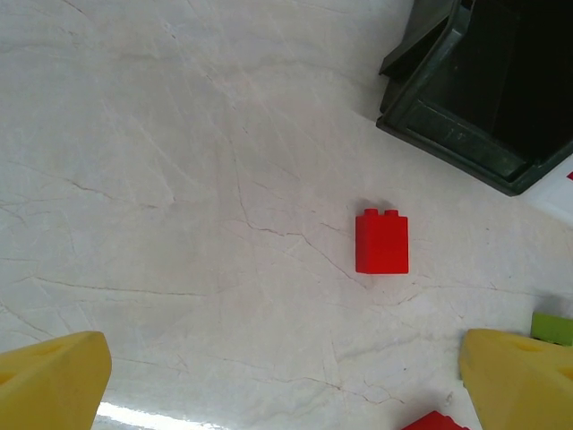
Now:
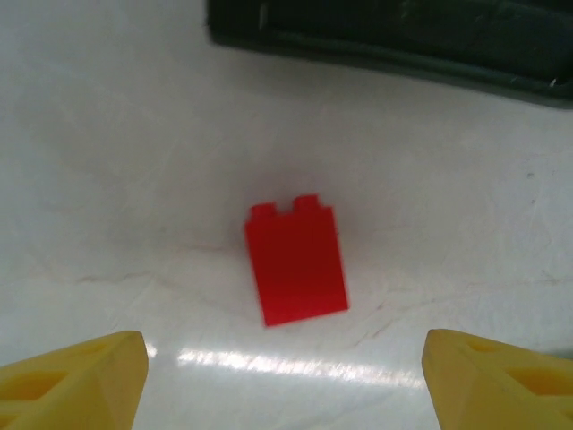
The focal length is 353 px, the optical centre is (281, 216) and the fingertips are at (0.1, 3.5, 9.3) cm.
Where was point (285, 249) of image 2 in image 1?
[382, 233]
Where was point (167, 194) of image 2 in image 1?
[320, 193]
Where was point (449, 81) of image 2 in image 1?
[468, 170]
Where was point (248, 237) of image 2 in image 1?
[357, 225]
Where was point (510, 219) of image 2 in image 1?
[477, 250]
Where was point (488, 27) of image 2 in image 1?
[489, 152]
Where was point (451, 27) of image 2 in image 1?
[475, 148]
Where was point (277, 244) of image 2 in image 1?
[379, 229]
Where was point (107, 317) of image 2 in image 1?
[273, 255]
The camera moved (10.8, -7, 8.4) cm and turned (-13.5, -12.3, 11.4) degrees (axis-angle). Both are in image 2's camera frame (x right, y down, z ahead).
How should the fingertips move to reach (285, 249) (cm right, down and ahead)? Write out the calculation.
In image 1: (382, 233)
Lens distortion: small
With the camera's turn undone = (382, 233) rotated by (13.5, 12.3, -11.4) degrees = (467, 116)
Parallax in x = 467 − 285 = 182 px
Pixels from centre = 467 − 281 = 186 px
Depth = (focal length × move right − pixels from centre × move ahead) ÷ parallax = (353 × 10.8 − 186 × 8.4) ÷ 182 = (3812.4 − 1562.4) ÷ 182 = 2250 ÷ 182 = 12.4 cm
Right of the camera = (x − centre x) × depth ÷ focal length = (285 − 281) × 12.4 ÷ 353 = 0.1 cm
Down from the camera = (y − centre y) × depth ÷ focal length = (249 − 216) × 12.4 ÷ 353 = 1.2 cm
From the fingertips = (right, down, depth) − fingertips = (0.1, 1.2, 12.4) − (0.1, 3.5, 9.3) = (0.0, -2.3, 3.1) cm
Between the fingers? no
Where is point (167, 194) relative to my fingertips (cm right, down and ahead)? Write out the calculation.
In image 1: (320, 193)
Lens distortion: small
With the camera's turn undone = (320, 193) rotated by (13.5, 12.3, -11.4) degrees = (389, 87)
Parallax in x = 389 − 167 = 222 px
Pixels from centre = 389 − 281 = 108 px
Depth = (focal length × move right − pixels from centre × move ahead) ÷ parallax = (353 × 10.8 − 108 × 8.4) ÷ 222 = (3812.4 − 907.2) ÷ 222 = 2905.2 ÷ 222 = 13.1 cm
Right of the camera = (x − centre x) × depth ÷ focal length = (167 − 281) × 13.1 ÷ 353 = -4.2 cm
Down from the camera = (y − centre y) × depth ÷ focal length = (194 − 216) × 13.1 ÷ 353 = -0.8 cm
From the fingertips = (right, down, depth) − fingertips = (-4.2, -0.8, 13.1) − (0.1, 3.5, 9.3) = (-4.3, -4.3, 3.8) cm
Between the fingers? no
